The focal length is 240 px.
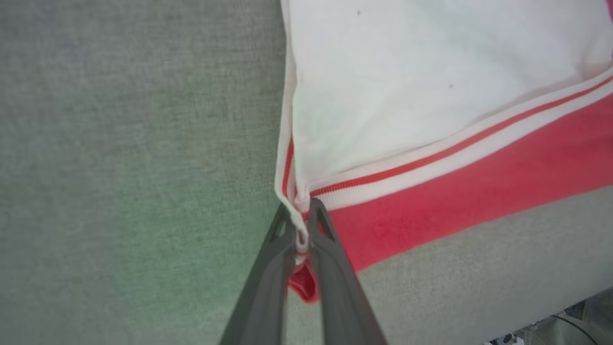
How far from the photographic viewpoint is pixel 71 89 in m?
0.088

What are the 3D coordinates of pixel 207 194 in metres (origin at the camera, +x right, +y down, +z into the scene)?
(-0.044, 0.013, 0.104)

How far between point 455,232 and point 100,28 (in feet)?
0.609

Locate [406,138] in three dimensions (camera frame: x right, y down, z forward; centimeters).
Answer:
(4.5, -1.3, 10.6)

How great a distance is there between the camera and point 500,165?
0.387 feet

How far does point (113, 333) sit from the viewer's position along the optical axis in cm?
11.1

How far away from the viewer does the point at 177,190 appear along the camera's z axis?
10.1 centimetres

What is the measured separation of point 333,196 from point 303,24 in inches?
2.79

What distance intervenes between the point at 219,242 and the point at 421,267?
109mm

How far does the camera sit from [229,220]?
10.8cm

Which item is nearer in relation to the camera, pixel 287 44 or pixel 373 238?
pixel 287 44

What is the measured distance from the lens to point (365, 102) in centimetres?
9.6

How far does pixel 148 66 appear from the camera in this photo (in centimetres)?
9.1

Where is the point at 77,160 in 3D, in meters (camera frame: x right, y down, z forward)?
(-0.094, -0.002, 0.093)

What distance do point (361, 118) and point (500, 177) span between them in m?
0.085

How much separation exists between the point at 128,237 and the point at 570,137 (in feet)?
0.742

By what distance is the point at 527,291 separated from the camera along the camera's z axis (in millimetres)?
154

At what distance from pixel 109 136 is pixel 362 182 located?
0.356ft

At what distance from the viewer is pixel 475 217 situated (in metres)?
0.123
